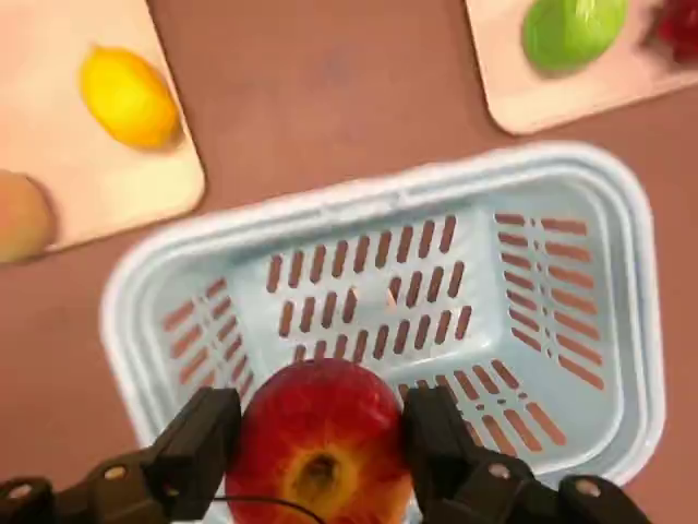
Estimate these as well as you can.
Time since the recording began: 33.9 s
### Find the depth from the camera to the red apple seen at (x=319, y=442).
11.9 centimeters

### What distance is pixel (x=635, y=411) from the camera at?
27.4 centimeters

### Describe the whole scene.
A black gripper holds a red apple over the near edge of a pale blue plastic basket with slots in it. The basket sits on a brown surface. Light-coloured boards or trays in the upper corners hold other fruit-like items, including a yellow one, a green one and a dark red one.

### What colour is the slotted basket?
The basket is pale blue.

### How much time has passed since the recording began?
33.9 s have passed since the recording began.

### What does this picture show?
It shows a gripper holding an apple at a pale blue plastic basket, with more fruit-like items on two light boards or trays behind it.

